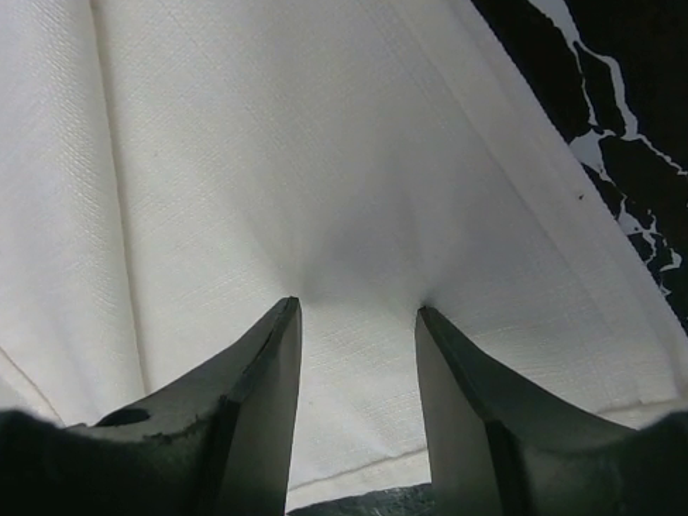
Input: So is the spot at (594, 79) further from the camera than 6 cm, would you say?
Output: yes
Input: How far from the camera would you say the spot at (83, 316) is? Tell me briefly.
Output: 19.6 cm.
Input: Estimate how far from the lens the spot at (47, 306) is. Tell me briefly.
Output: Its depth is about 20.2 cm.
